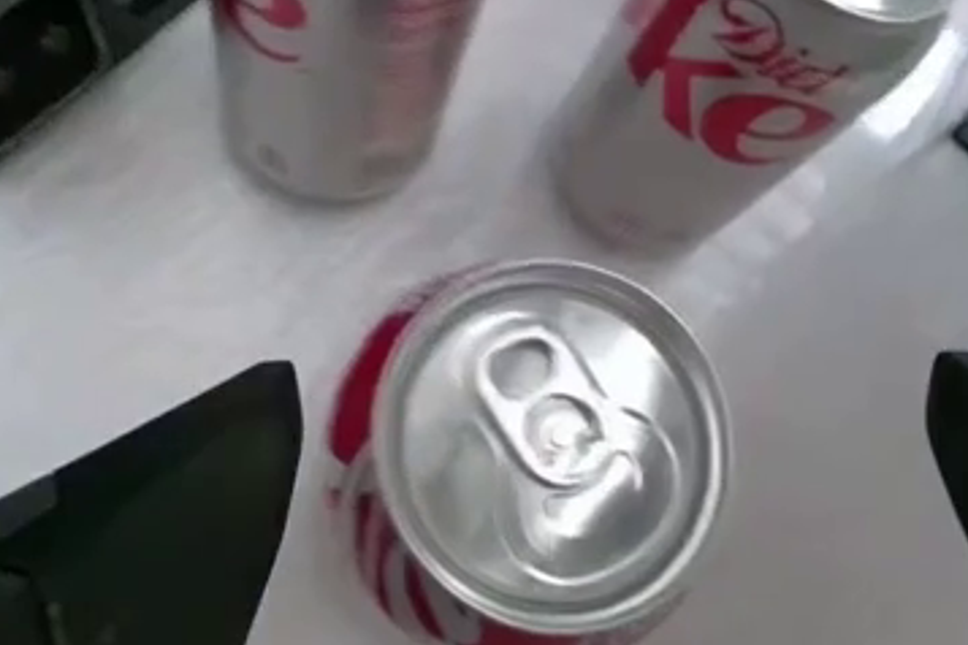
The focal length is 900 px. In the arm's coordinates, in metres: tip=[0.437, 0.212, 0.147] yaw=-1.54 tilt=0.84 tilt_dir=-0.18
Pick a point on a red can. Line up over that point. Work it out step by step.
Red can: pixel (527, 453)
Where the gripper would land: (562, 467)
Gap right in the image ≈ -0.005 m
Gap up in the image ≈ 0.001 m
Image right, in the arm's axes = (cos(yaw), sin(yaw)) = (cos(-1.54), sin(-1.54)) = (0.031, -1.000)
Image up, in the arm's axes = (-sin(yaw), cos(yaw)) = (1.000, 0.031)
Move = gap right × image right + gap up × image up = -0.005 × (0.031, -1.000) + 0.001 × (1.000, 0.031) = (0.001, 0.005) m
Goal = tip + move = (0.437, 0.212) + (0.001, 0.005) = (0.438, 0.217) m
Distance to move = √(0.001² + 0.005²) = 0.005 m
Lined up already (within 0.02 m)? 0.005 < 0.02, so yes
